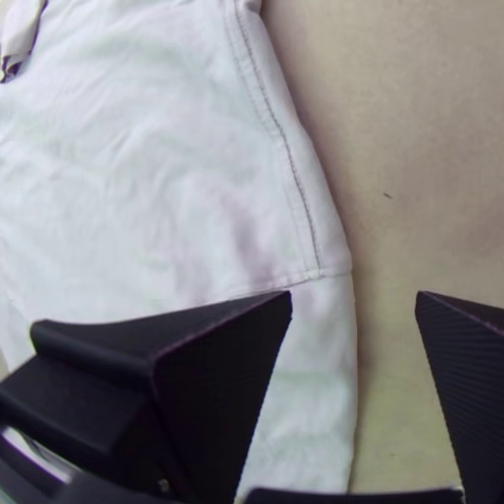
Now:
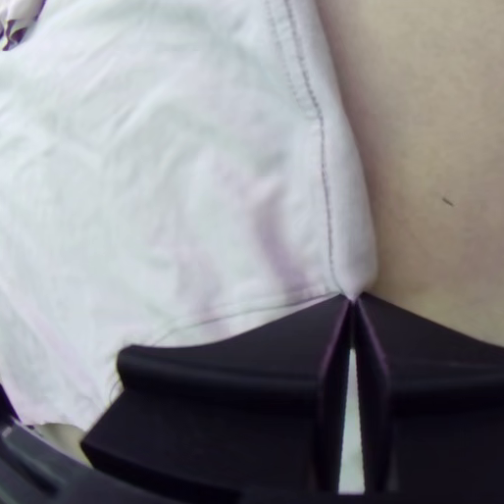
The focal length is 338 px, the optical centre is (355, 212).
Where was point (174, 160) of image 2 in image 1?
[165, 177]
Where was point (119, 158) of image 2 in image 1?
[119, 178]
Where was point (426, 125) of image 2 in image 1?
[365, 132]
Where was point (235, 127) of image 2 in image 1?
[213, 147]
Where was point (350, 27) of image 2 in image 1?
[299, 55]
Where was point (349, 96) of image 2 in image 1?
[301, 114]
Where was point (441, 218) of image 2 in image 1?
[384, 209]
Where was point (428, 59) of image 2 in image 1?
[364, 76]
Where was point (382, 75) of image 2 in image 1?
[327, 94]
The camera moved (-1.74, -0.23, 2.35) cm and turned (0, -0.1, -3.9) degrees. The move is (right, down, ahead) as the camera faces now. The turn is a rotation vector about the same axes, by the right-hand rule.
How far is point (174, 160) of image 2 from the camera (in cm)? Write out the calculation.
Match in image 1: (165, 177)
Lens distortion: too large to triangulate
Depth ≈ 12.7 cm
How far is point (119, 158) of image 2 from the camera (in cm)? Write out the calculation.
Match in image 1: (119, 178)
Lens distortion: too large to triangulate
Depth ≈ 13.3 cm
